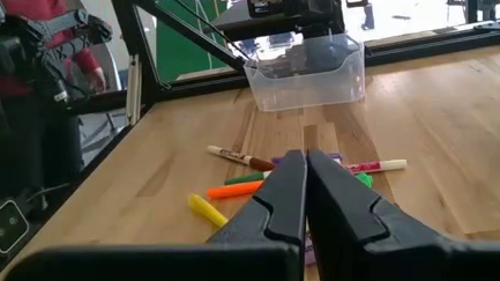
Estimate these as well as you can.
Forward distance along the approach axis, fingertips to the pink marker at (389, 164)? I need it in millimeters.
267 mm
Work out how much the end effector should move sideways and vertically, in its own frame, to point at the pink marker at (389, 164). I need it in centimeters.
11.8 cm to the right; 15.5 cm down
